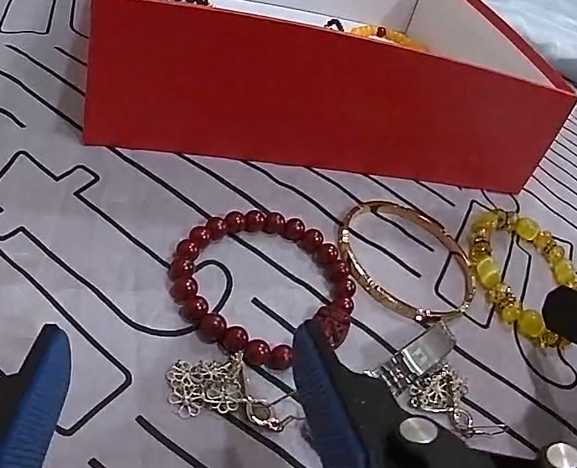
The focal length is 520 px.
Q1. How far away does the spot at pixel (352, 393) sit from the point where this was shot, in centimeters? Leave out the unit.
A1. 9.4

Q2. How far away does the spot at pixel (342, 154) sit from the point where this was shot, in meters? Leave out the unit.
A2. 0.221

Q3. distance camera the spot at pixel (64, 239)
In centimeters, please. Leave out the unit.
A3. 15.9

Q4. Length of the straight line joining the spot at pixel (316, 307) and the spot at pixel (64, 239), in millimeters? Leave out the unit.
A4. 88

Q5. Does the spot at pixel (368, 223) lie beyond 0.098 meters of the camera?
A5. yep

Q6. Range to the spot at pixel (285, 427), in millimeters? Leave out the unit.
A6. 144

